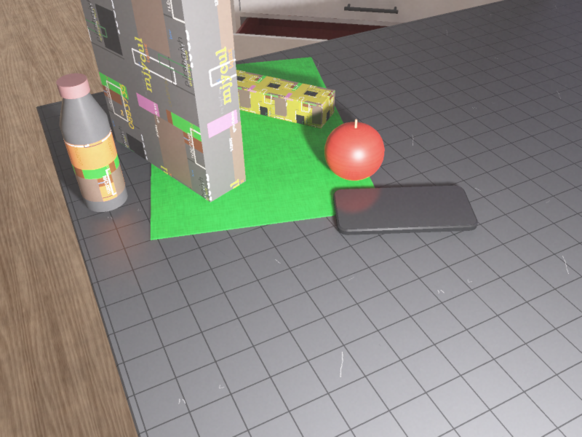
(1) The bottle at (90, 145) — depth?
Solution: 597mm
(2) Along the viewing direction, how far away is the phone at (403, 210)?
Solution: 631mm
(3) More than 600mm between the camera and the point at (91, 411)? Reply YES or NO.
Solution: YES
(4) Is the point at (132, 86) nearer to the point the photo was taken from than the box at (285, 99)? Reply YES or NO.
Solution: YES
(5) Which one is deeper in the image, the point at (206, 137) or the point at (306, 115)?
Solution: the point at (306, 115)
